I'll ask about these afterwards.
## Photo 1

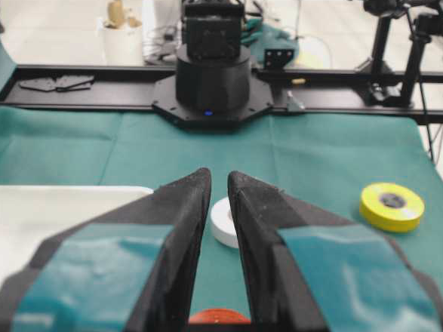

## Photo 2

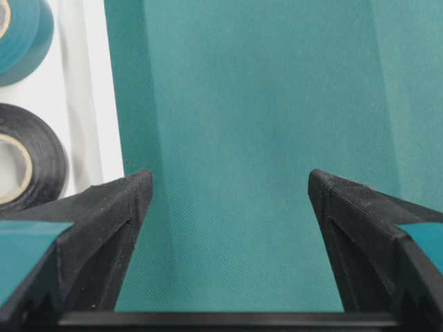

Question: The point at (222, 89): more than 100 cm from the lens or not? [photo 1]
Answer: No

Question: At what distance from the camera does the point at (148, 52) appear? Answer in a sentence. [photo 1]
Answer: I'd say 208.3 cm.

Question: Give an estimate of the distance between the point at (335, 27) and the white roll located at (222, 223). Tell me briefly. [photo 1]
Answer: About 306.2 cm apart.

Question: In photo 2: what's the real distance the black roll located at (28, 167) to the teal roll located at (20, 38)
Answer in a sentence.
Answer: I get 7.3 cm.

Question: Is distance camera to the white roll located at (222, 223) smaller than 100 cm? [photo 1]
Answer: Yes

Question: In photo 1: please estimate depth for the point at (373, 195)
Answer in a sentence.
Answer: The camera is 61.4 cm from the point at (373, 195).

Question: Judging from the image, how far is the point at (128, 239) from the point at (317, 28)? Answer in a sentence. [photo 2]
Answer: My estimate is 17.2 cm.

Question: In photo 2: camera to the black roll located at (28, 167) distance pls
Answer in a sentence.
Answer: Its depth is about 23.2 cm.

